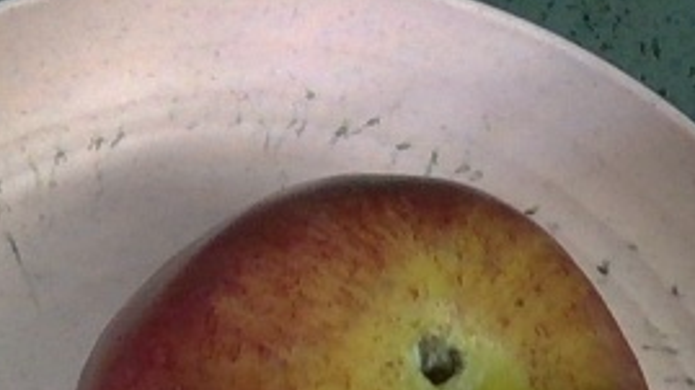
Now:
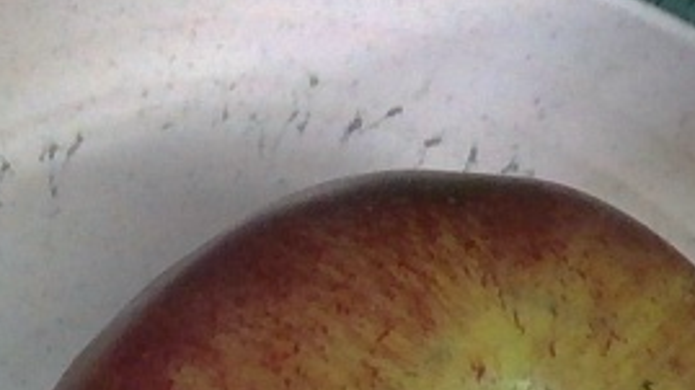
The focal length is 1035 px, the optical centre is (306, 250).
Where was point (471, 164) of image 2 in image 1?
[432, 164]
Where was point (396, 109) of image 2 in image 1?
[374, 120]
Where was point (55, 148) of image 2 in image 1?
[101, 140]
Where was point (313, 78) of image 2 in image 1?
[310, 93]
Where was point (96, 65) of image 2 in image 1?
[137, 76]
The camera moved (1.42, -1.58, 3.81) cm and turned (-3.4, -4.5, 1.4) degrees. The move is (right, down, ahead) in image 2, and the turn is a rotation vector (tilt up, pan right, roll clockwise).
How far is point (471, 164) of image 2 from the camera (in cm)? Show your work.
In image 1: (432, 164)
Lens distortion: small
Without the rotation = (432, 164) rotated by (3.4, 4.5, -1.4) degrees = (514, 96)
Parallax in y = 96 - 164 = -68 px
Pixels from centre = 96 - 250 = -154 px
Depth = (focal length * move down - pixels from centre * move ahead) / parallax = (1035 * (-1.58) - (-154) * 3.81) / (-68) = (-1635.3 - (-586.74)) / (-68) = -1048.56 / (-68) = 15.4 cm
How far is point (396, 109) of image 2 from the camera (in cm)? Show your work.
In image 1: (374, 120)
Lens distortion: small
Without the rotation = (374, 120) rotated by (3.4, 4.5, -1.4) degrees = (453, 53)
Parallax in x = 453 - 396 = 57 px
Pixels from centre = 453 - 306 = 147 px
Depth = (focal length * move right - pixels from centre * move ahead) / parallax = (1035 * 1.42 - 147 * 3.81) / 57 = (1469.7 - 560.07) / 57 = 909.63 / 57 = 16.0 cm
